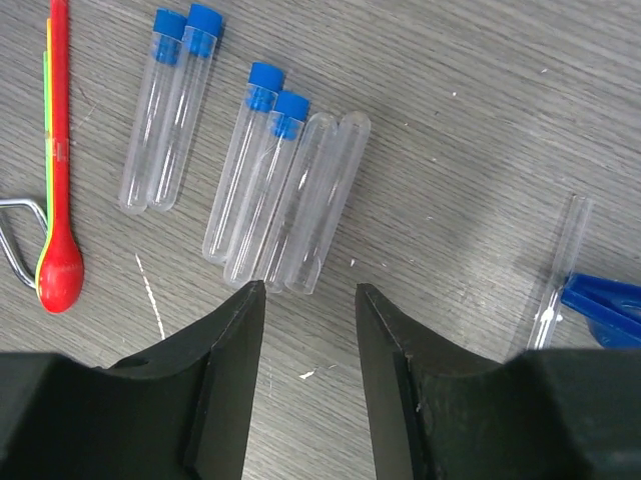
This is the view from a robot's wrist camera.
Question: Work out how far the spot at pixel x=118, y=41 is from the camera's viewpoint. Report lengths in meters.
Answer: 0.169 meters

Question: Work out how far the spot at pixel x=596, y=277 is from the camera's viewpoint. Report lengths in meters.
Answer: 0.154 meters

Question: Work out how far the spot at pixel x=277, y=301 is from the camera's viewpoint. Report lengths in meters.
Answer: 0.178 meters

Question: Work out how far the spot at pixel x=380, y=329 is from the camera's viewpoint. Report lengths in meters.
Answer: 0.095 meters

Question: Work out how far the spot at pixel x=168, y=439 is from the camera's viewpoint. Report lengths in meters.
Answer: 0.059 meters

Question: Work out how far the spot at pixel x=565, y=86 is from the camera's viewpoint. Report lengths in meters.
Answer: 0.146 meters

